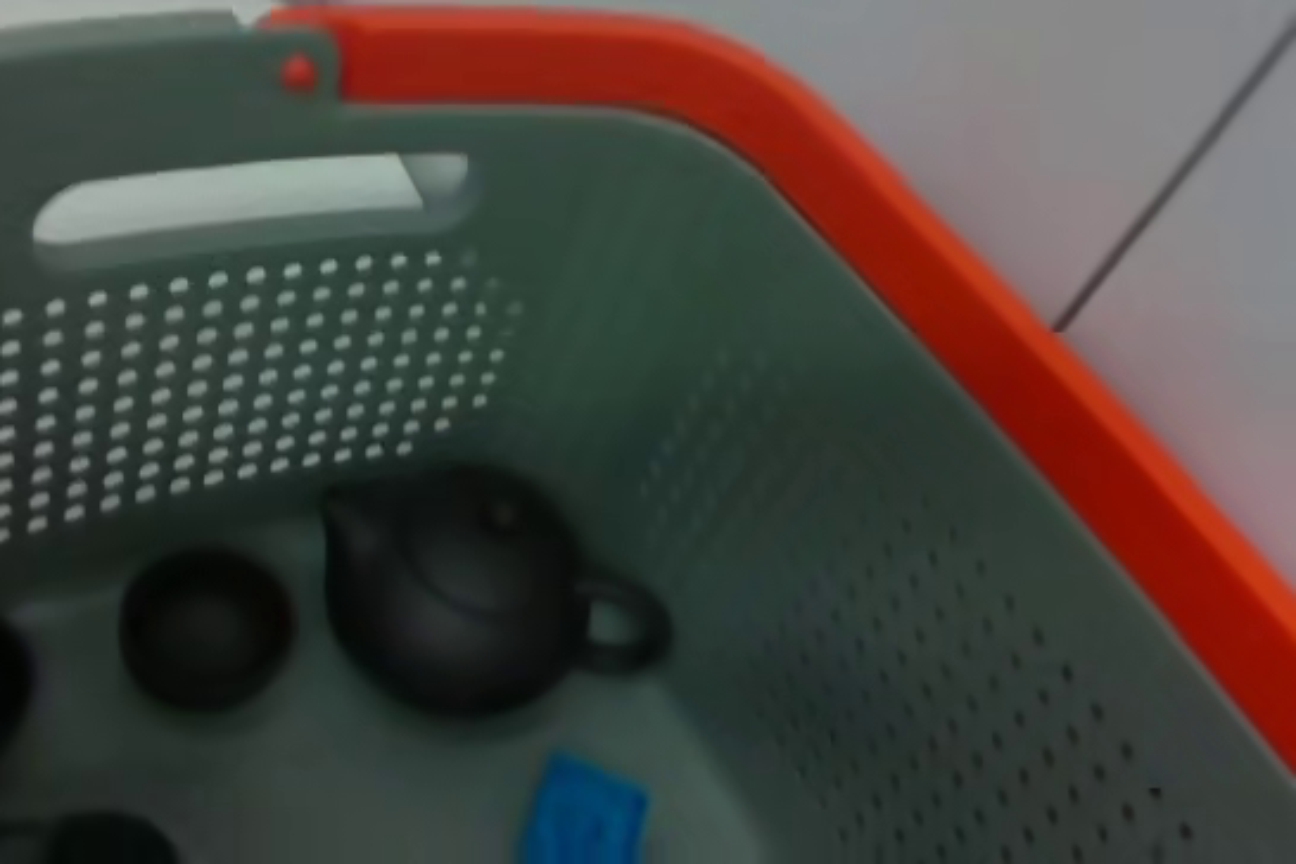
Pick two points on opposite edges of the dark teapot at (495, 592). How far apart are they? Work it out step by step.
Physical size: about 7.0 cm
Opposite edges: (473, 468), (516, 707)
Size in pixels = sqrt((516 - 473)^2 + (707 - 468)^2) = 243 px
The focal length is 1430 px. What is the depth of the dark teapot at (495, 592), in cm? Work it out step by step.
Depth = focal length * physical size / size in pixels = 1430 * 7.0 / 243 = 41.2 cm
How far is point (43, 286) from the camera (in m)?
0.331
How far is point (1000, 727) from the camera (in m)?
0.352
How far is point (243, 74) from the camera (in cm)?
31.4
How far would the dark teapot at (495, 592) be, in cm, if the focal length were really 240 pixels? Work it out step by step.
Depth = focal length * physical size / size in pixels = 240 * 7.0 / 243 = 6.9 cm
